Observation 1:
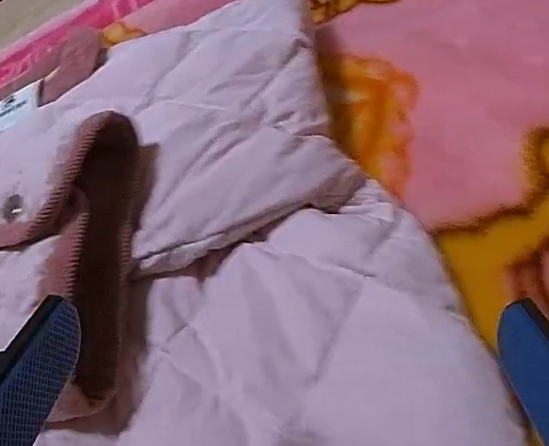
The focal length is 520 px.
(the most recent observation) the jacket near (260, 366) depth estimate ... 0.180 metres
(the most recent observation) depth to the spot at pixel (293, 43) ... 0.276 metres
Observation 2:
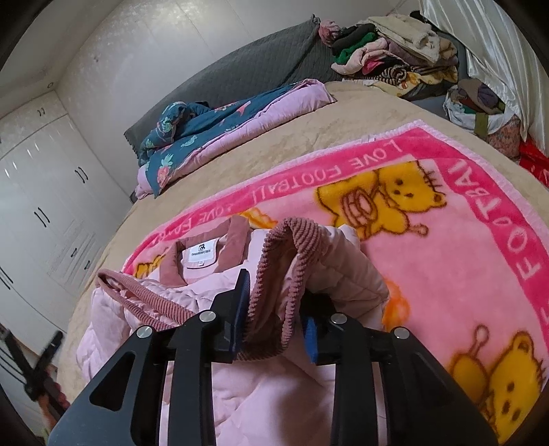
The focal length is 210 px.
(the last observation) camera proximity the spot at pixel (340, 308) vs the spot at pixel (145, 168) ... the spot at pixel (340, 308)
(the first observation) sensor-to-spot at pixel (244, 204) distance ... 0.221 metres
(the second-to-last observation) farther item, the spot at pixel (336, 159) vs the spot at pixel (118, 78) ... the spot at pixel (118, 78)
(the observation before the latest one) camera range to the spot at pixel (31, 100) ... 0.427 metres
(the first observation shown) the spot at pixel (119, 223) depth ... 0.231 metres
